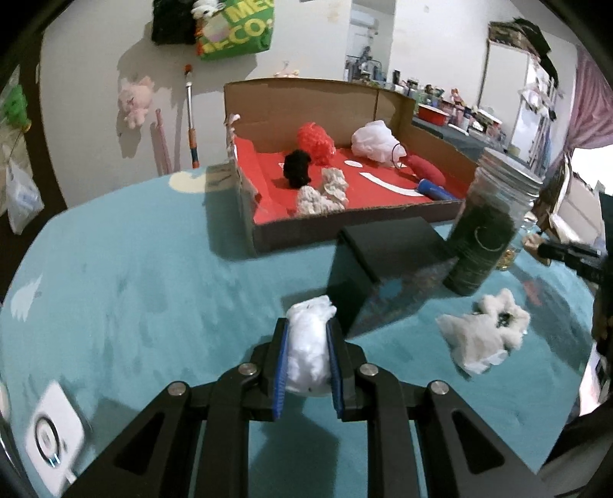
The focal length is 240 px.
Tell me the distance from the viewpoint to the black pom located at (297,169).
about 26.7cm
Depth to the black block located at (379,268), please.
about 11.0cm
Given the red pom located at (316,142) and the tall jar located at (487,234), return the one closer to the camera.
the tall jar
Tell me the distance from the camera to the white cotton wad located at (308,345).
about 10.6cm
From where the camera stands, is the cardboard box located at (326,234) or pixel (355,229) closer?
pixel (355,229)
Tell me the distance from the viewpoint to pixel (273,202).
about 23.4cm
